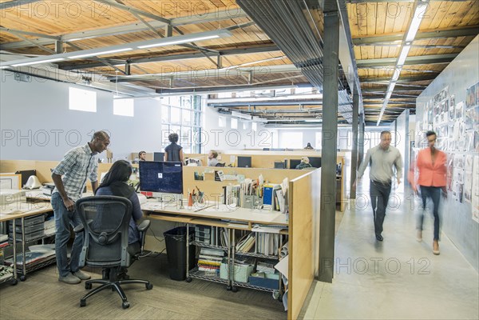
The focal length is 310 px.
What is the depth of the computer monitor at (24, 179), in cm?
483.2
